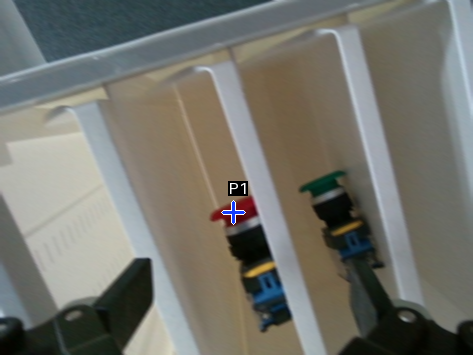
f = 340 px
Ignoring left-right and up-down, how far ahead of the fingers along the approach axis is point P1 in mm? 42 millimeters
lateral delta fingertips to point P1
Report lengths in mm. Left 13 millimeters
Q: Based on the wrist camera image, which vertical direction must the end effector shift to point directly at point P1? Up
